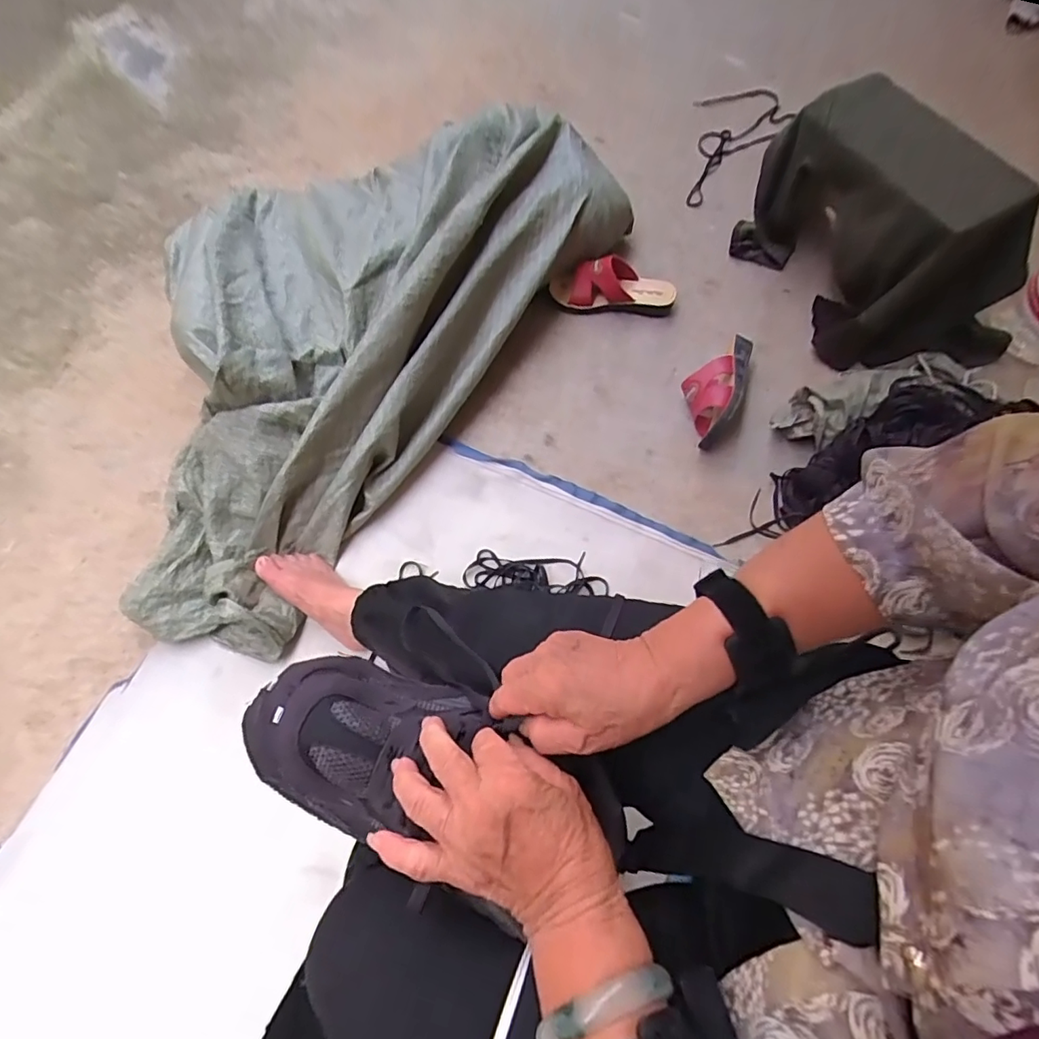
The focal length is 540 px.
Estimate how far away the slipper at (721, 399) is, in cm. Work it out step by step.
Opposite edges: (740, 335), (701, 449)
Real span parallel to the image plane ≈ 20.4 cm
Span in the image = √((740 - 701)² + (449 - 335)²) = 120 px
Depth = focal length · real span / span in the image = 540 · 20.4 / 120 = 91.8 cm
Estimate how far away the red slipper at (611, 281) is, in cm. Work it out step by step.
Opposite edges: (549, 284), (676, 289)
Real span parallel to the image plane ≈ 23.9 cm
Span in the image = √((676 - 549)² + (289 - 284)²) = 127 px
Depth = focal length · real span / span in the image = 540 · 23.9 / 127 = 101.6 cm
